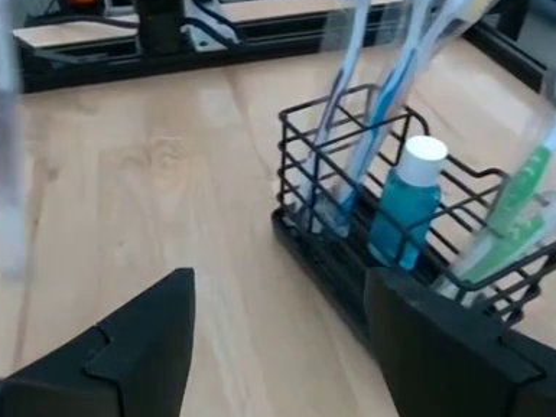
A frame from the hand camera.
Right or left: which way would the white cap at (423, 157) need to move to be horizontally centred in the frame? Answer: left
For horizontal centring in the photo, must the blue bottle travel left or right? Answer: left
